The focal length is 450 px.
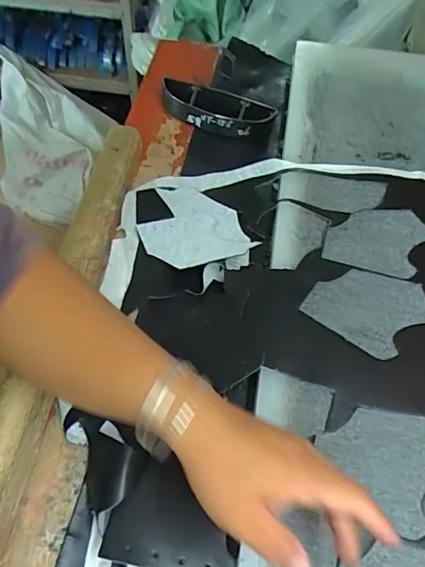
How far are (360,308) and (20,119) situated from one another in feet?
4.555

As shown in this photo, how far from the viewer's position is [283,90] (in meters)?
0.758

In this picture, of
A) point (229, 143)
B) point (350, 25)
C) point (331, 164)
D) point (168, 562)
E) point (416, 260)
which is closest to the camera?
point (168, 562)

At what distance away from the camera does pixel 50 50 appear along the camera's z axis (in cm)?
152.1

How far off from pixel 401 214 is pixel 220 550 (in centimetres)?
43.6

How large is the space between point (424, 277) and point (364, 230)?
90 millimetres

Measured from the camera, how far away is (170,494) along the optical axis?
1.227 feet

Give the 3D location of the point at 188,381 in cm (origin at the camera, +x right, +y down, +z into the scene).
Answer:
(-1.7, 6.9, 31.6)

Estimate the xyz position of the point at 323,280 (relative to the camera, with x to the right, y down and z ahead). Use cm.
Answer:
(12.5, -0.3, 50.9)

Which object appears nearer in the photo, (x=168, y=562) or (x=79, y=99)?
(x=168, y=562)

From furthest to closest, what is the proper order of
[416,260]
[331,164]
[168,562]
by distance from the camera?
[331,164] > [416,260] > [168,562]

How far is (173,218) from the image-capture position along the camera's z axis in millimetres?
558

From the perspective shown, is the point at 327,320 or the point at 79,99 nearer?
the point at 327,320

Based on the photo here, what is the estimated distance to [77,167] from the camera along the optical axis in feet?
4.970

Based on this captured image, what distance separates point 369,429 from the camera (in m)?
0.418

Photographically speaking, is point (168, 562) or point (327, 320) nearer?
point (168, 562)

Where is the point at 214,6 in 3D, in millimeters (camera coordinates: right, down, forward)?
(4, -728, 1185)

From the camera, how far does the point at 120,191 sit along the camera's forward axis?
0.560m

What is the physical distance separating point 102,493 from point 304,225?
1.190 feet

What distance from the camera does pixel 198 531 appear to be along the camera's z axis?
36.3 cm

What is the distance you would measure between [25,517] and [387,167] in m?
0.583

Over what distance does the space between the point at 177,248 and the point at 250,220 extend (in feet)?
0.359

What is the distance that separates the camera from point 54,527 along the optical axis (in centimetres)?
38.0
